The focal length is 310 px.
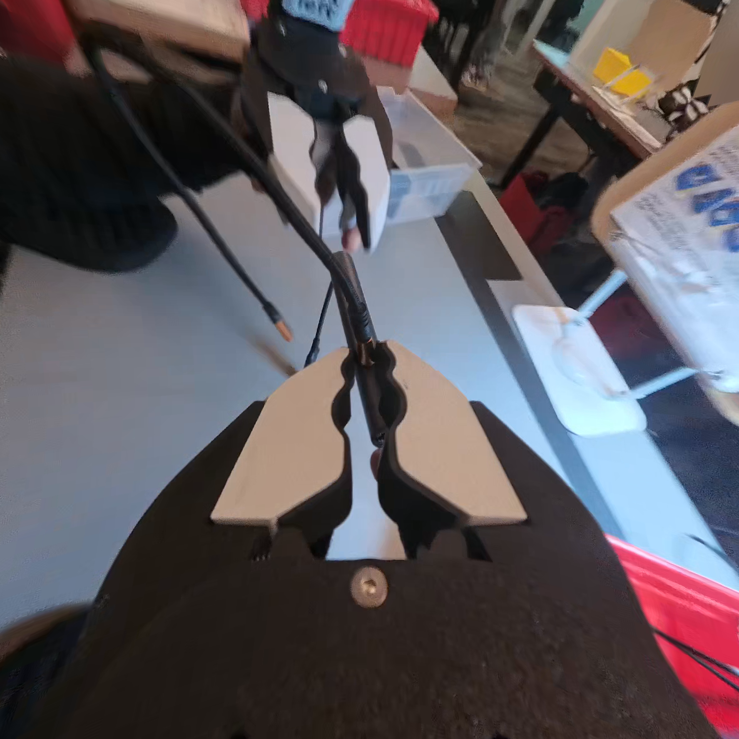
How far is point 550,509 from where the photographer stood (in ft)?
0.21

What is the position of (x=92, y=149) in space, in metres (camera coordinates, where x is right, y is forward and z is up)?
(-0.253, 0.283, 0.201)

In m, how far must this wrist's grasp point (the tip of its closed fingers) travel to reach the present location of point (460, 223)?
0.55

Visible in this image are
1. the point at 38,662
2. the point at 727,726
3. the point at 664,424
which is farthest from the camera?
the point at 664,424

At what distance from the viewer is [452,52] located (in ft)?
10.22

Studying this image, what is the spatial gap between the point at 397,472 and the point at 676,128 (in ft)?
8.09

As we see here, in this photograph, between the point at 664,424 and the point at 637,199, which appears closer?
the point at 637,199

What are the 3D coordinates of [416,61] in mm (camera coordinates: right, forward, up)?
(121, 801, 795)

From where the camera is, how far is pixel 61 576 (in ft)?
0.72

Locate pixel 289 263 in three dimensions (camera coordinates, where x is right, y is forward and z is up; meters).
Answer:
(-0.108, 0.419, 0.143)

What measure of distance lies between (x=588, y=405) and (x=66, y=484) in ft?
1.96

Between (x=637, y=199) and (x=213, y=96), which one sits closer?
(x=213, y=96)

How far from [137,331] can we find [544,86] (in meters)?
2.40

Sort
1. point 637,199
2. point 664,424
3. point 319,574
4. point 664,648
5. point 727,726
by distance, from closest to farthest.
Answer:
point 319,574
point 727,726
point 664,648
point 637,199
point 664,424

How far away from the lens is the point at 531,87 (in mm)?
3910

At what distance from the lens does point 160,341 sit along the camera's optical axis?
12.47 inches

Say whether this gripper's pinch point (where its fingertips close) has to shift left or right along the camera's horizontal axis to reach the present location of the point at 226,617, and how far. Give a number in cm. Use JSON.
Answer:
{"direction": "left", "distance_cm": 2.1}

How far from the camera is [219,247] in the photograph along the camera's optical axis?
38.0 centimetres

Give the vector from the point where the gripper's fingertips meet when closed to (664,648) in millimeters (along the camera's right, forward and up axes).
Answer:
(304, 175, -296)

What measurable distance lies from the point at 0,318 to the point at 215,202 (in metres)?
0.27

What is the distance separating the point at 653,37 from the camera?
4.571 feet

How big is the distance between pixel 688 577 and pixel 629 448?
0.23 meters

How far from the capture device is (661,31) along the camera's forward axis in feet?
4.46

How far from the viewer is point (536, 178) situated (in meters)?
1.95

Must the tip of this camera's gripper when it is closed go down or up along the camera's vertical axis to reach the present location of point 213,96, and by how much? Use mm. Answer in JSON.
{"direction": "up", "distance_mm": 232}

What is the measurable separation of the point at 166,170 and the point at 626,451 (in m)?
0.65

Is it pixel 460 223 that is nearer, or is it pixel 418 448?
pixel 418 448
